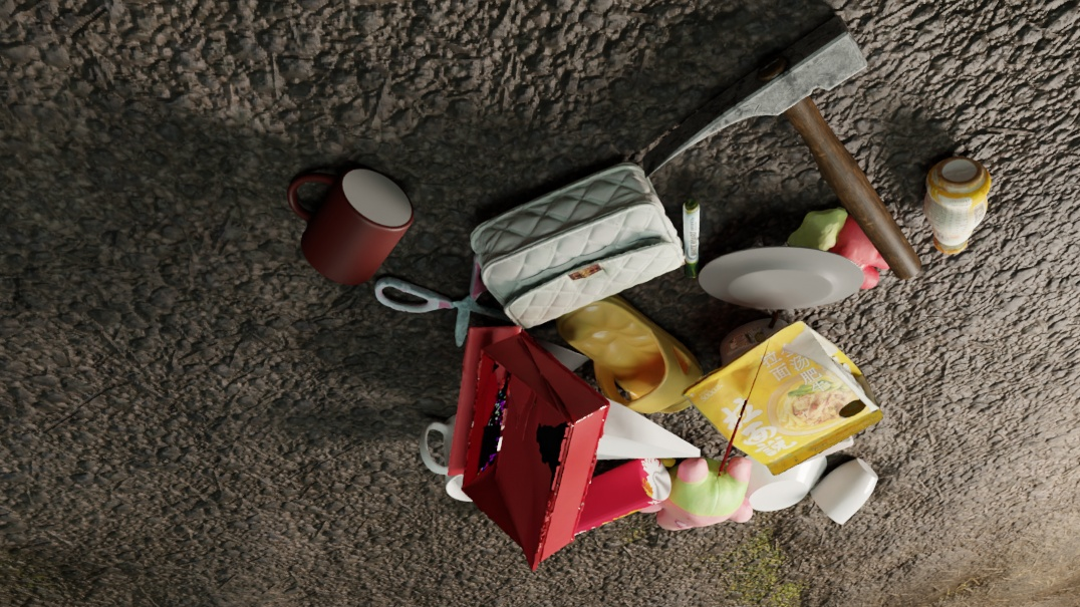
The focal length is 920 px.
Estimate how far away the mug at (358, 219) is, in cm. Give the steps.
Endpoints: (292, 209), (413, 209)
True span ≈ 11.1 cm
Apparent span = 413 - 292 = 121 px
Depth = focal length · true span / apparent span = 920 · 11.1 / 121 = 84.4 cm
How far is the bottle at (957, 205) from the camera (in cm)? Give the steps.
Endpoints: (962, 156), (945, 253)
True span ≈ 10.4 cm
Apparent span = √((962 - 945)² + (253 - 156)²) = 98 px
Depth = focal length · true span / apparent span = 920 · 10.4 / 98 = 97.6 cm
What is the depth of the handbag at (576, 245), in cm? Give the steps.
Endpoints: (484, 284), (664, 208)
True span ≈ 19.5 cm
Apparent span = √((664 - 484)² + (284 - 208)²) = 195 px
Depth = focal length · true span / apparent span = 920 · 19.5 / 195 = 92.0 cm
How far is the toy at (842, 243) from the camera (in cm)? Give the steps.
Endpoints: (804, 218), (888, 269)
True span ≈ 10.8 cm
Apparent span = √((888 - 804)² + (269 - 218)²) = 98 px
Depth = focal length · true span / apparent span = 920 · 10.8 / 98 = 101.4 cm
